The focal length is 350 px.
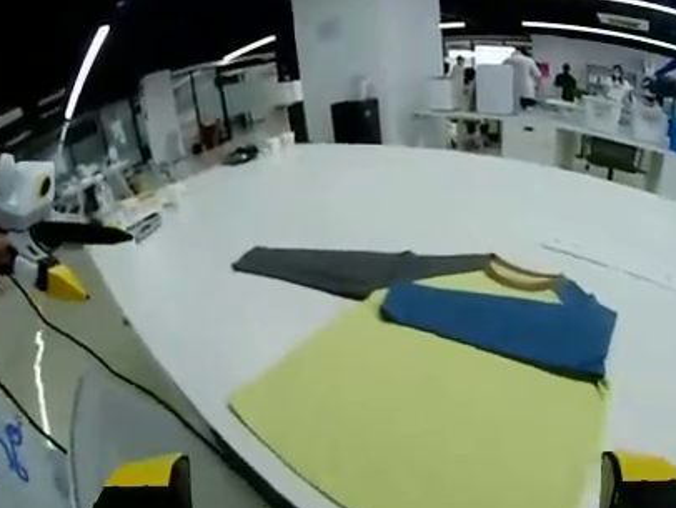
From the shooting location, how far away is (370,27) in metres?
2.543

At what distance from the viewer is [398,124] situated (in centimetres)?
294.0

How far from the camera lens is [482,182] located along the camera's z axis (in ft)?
2.969

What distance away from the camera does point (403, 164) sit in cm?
116.3

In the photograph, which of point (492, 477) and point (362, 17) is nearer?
point (492, 477)

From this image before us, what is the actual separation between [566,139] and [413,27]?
1.701 meters

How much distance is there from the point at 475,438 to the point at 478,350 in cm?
12.3

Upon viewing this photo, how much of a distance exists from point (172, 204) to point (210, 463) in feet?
3.658

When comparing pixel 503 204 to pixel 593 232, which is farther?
pixel 503 204

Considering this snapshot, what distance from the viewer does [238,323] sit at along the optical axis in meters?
0.509

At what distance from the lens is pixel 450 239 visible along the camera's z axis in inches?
25.03

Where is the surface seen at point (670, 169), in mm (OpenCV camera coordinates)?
(2019, -656, 1434)

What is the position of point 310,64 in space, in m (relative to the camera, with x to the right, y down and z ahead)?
(-0.332, -1.876, 3.120)

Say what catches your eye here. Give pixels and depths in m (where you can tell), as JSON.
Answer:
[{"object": "white pillar", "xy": [368, 39], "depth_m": 2.610}, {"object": "black cable", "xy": [119, 375]}]

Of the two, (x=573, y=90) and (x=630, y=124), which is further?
(x=573, y=90)

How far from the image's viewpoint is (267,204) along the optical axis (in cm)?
98.8

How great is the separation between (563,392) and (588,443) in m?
0.069

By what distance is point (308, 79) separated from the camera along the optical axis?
321.5 cm
